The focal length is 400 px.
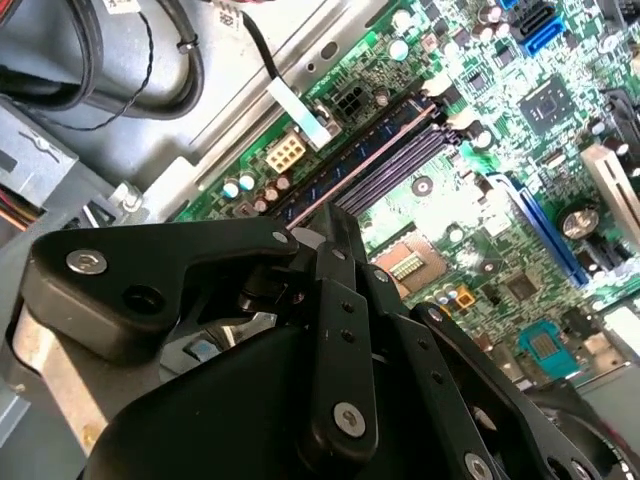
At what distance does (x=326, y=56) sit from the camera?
0.19 meters

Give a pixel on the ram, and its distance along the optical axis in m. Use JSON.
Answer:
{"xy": [365, 151], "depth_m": 0.182}

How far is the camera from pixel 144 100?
204 millimetres

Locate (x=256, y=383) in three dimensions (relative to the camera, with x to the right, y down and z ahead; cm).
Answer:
(-1.1, 2.6, 7.0)

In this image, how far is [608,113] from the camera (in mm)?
203

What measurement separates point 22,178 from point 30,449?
0.466 ft

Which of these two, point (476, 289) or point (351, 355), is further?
point (476, 289)

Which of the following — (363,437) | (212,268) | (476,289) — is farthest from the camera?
(476,289)

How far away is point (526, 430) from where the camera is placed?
0.08 metres

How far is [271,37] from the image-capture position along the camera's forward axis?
19.0cm

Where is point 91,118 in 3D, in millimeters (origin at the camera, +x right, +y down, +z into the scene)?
(-120, -64, 207)

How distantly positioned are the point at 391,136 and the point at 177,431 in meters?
0.15

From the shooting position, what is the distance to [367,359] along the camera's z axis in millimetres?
78

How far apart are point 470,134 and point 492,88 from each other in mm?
30

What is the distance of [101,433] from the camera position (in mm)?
54

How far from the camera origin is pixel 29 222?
0.20 metres

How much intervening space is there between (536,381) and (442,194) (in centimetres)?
14.0

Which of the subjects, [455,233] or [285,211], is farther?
[455,233]
